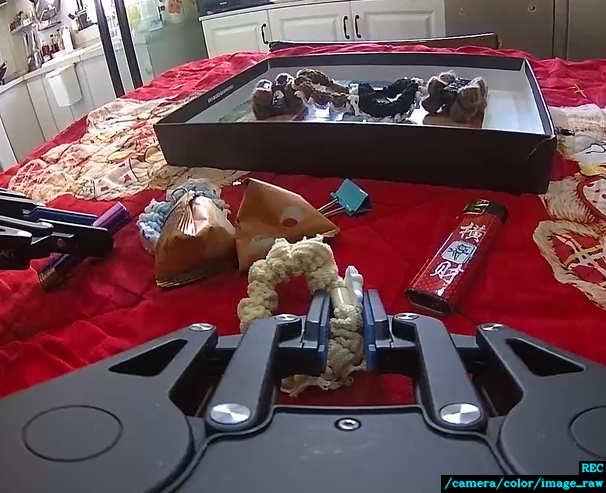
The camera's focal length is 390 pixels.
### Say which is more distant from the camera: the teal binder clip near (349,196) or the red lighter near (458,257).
teal binder clip

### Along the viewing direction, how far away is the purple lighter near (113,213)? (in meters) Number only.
0.252

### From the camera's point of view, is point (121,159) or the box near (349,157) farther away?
point (121,159)

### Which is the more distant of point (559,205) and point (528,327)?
point (559,205)

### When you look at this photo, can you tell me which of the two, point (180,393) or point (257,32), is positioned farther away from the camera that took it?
point (257,32)

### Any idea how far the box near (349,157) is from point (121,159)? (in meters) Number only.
0.259

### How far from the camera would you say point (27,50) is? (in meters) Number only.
2.843

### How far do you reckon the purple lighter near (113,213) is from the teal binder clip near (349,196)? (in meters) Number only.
0.163

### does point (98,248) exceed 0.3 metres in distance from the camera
Nope

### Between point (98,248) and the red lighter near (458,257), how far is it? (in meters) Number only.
0.216

